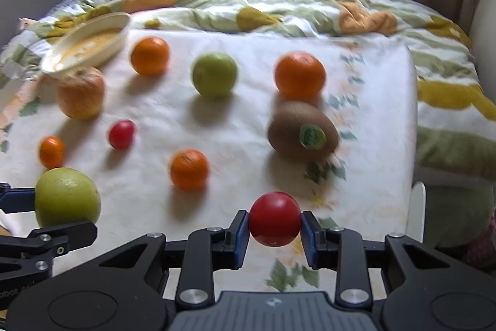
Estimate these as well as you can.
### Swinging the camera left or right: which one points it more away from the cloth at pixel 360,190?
left

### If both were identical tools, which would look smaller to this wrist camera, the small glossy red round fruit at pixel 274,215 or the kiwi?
the kiwi

